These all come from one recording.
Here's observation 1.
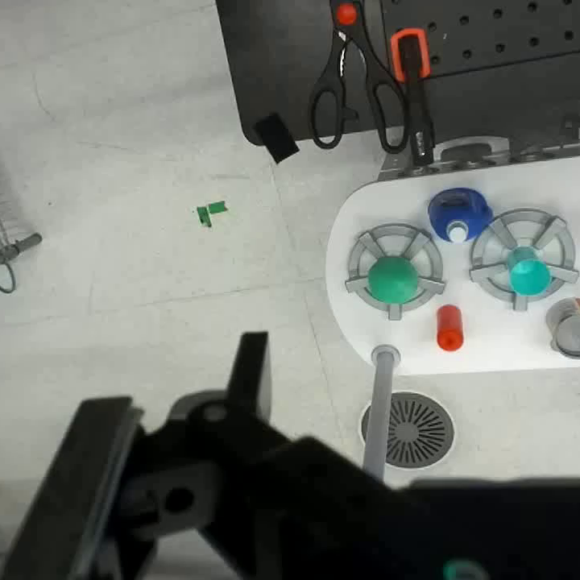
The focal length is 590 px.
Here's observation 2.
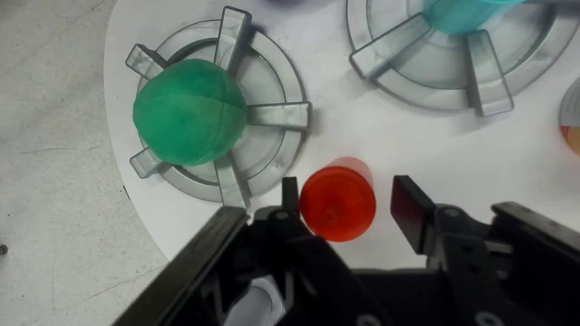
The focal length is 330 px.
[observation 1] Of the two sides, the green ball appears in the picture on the right.
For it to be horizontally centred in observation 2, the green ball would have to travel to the right.
